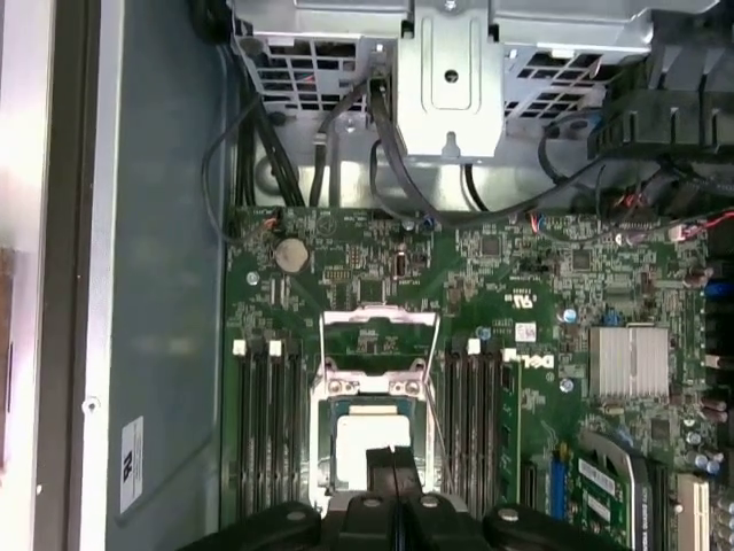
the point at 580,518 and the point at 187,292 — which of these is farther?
the point at 580,518

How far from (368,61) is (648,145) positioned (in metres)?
0.141

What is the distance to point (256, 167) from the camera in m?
0.295

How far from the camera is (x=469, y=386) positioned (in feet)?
0.903

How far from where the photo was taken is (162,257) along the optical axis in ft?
0.601

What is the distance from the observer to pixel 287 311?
0.277 meters

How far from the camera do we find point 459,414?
276 mm

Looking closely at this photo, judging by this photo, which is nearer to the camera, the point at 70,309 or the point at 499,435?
the point at 70,309

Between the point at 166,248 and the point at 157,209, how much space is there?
1.9cm

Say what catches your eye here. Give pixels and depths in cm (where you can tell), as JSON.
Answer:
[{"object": "load plate", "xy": [379, 327], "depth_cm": 27.9}, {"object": "thin wire lever", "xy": [430, 372]}]

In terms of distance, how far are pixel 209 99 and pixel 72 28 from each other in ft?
0.388

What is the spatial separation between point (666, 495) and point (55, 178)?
0.350m

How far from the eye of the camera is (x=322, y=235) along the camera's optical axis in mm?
279

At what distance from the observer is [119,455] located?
154mm

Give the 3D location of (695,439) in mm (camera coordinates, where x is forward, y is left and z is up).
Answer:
(282, -207, -99)

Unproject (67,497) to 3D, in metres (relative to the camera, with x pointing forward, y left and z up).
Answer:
(0.125, 0.082, -0.060)

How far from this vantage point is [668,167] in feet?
0.766

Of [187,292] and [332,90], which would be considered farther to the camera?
[332,90]
